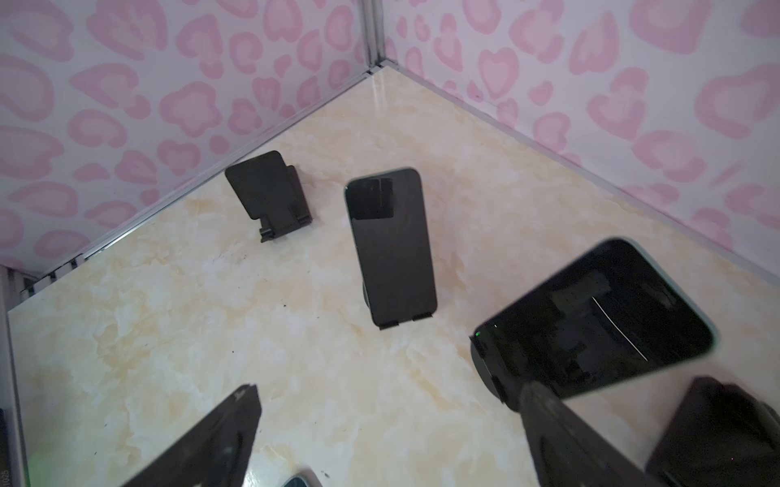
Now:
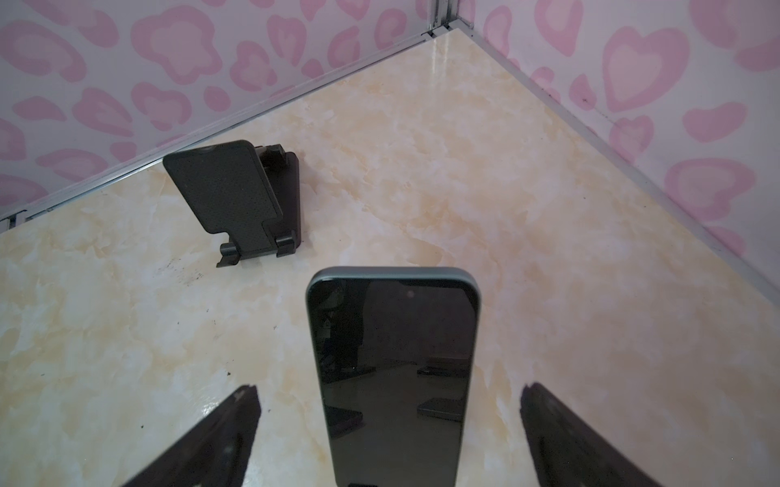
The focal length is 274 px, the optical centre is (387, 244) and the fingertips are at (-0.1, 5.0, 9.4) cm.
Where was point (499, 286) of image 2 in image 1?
[445, 213]
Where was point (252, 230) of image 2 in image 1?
[282, 212]
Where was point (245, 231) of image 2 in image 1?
[277, 213]
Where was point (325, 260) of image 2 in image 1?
[332, 226]
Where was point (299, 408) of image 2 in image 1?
[338, 310]
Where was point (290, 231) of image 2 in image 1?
[305, 210]
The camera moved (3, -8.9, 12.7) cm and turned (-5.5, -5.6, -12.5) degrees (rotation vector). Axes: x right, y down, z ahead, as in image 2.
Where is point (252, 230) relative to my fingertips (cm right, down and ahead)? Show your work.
In image 1: (282, 212)
Lens distortion: small
Without the rotation = (282, 212) rotated by (5.5, 5.6, 12.5) degrees = (322, 168)
Shift in x = 322 - 252 = 70 px
Pixels from centre = 322 - 387 = -65 px
Depth = (focal length * move right - pixels from centre * move ahead) / shift = (274 * 3 - (-65) * 12.7) / 70 = (822 - (-825.5)) / 70 = 1647.5 / 70 = 23.5 cm
Right of the camera = (x - centre x) * depth / focal length = (252 - 387) * 23.5 / 274 = -11.6 cm
Down from the camera = (y - centre y) * depth / focal length = (230 - 244) * 23.5 / 274 = -1.2 cm
Offset = (right, down, depth) - fingertips = (-11.6, -1.2, 23.5) - (-0.1, 5.0, 9.4) = (-11.5, -6.2, 14.1) cm
Between the fingers? no
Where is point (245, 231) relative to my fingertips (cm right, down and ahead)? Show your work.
In image 1: (277, 213)
Lens distortion: small
Without the rotation = (277, 213) rotated by (5.5, 5.6, 12.5) degrees = (317, 168)
Shift in x = 317 - 245 = 72 px
Pixels from centre = 317 - 387 = -70 px
Depth = (focal length * move right - pixels from centre * move ahead) / shift = (274 * 3 - (-70) * 12.7) / 72 = (822 - (-889)) / 72 = 1711 / 72 = 23.8 cm
Right of the camera = (x - centre x) * depth / focal length = (245 - 387) * 23.8 / 274 = -12.3 cm
Down from the camera = (y - centre y) * depth / focal length = (231 - 244) * 23.8 / 274 = -1.1 cm
Offset = (right, down, depth) - fingertips = (-12.3, -1.1, 23.8) - (-0.1, 5.0, 9.4) = (-12.2, -6.1, 14.4) cm
Between the fingers? no
